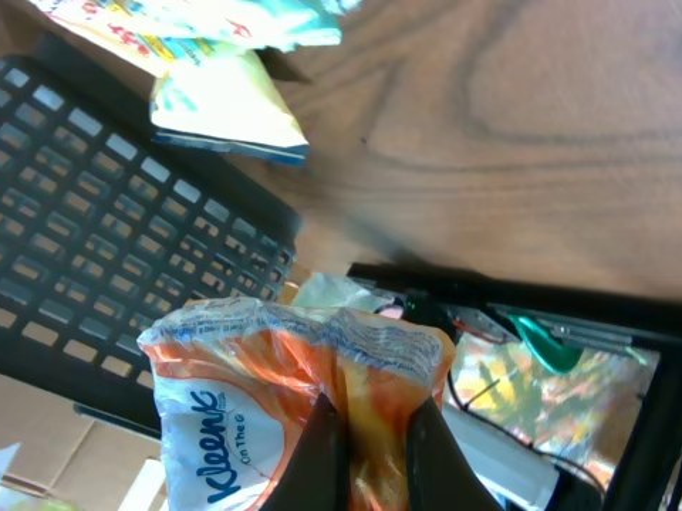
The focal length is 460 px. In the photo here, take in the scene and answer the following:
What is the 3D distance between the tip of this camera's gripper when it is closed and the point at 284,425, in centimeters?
1.6

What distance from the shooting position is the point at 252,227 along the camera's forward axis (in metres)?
0.519

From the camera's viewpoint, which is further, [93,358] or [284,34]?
[93,358]

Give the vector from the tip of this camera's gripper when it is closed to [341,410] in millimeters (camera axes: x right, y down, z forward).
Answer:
(-4, -7, -14)

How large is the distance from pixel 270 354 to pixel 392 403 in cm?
2.9

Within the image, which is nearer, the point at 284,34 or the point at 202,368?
the point at 202,368

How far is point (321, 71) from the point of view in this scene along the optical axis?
228 mm

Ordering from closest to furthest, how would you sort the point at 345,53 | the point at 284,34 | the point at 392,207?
the point at 284,34 < the point at 345,53 < the point at 392,207

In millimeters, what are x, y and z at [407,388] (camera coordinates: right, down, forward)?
(12, 23, 81)

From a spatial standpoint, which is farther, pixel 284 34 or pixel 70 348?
pixel 70 348

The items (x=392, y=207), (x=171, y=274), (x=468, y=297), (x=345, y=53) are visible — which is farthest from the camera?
(x=171, y=274)

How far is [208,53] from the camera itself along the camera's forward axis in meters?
0.215

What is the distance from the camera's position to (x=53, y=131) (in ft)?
1.377

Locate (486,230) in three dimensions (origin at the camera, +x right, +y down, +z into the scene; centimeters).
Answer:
(9.4, -1.6, 29.4)

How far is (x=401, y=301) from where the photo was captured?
1.730ft

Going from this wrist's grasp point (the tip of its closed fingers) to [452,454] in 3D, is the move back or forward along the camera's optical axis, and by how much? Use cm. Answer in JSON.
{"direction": "back", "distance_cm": 3.2}

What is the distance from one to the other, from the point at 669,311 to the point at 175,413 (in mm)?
272

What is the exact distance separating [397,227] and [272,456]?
31.2 cm

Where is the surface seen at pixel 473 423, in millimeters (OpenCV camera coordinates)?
(139, 176, 475)

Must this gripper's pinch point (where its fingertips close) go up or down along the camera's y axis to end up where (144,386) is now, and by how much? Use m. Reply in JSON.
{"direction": "down", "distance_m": 0.093}

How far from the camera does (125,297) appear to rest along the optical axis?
1.480 feet

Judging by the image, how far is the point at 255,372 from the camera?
0.321ft

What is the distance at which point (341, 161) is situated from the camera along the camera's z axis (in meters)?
0.322

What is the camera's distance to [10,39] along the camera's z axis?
0.527 meters

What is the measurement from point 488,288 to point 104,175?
0.368 metres

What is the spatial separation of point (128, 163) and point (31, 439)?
2.181 feet

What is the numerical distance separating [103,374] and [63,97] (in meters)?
0.255
